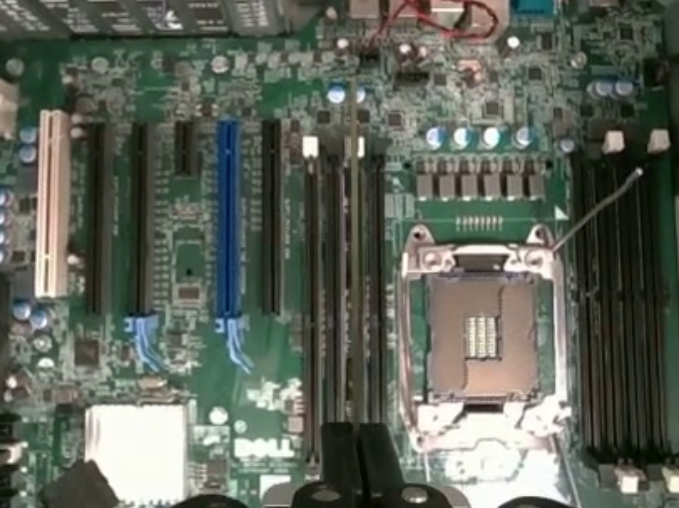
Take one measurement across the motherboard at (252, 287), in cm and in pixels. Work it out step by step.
Physical size ≈ 30.7 cm
Edge pixels: (13, 297), (675, 271)
Size in the image = √((675 - 13)² + (297 - 271)²) = 663 px
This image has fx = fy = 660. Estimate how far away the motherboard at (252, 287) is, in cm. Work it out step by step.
Distance = focal length · physical size / size in the image = 660 · 30.7 / 663 = 30.6 cm
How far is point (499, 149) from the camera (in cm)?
31.0
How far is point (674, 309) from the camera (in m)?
0.300
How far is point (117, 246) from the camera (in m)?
0.311
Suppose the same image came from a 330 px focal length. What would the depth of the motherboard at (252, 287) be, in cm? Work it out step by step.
Distance = focal length · physical size / size in the image = 330 · 30.7 / 663 = 15.3 cm
